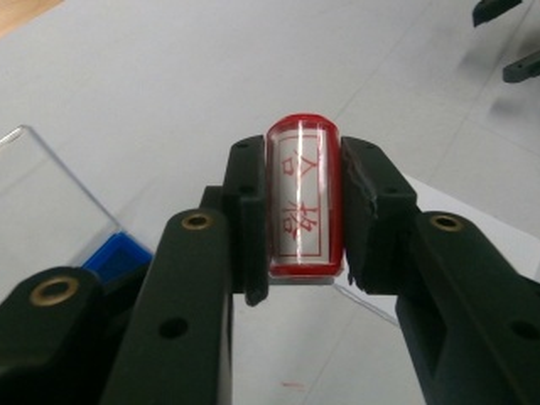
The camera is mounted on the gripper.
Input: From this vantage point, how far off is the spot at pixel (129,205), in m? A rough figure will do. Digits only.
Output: 0.26
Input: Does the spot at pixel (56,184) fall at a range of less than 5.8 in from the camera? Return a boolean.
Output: false
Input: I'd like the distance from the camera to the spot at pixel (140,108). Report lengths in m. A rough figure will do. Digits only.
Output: 0.31
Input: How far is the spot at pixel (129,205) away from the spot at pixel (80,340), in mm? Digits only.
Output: 220
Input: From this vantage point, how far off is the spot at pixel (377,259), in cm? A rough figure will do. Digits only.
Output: 9
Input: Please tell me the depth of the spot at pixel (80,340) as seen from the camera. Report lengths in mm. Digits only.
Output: 56
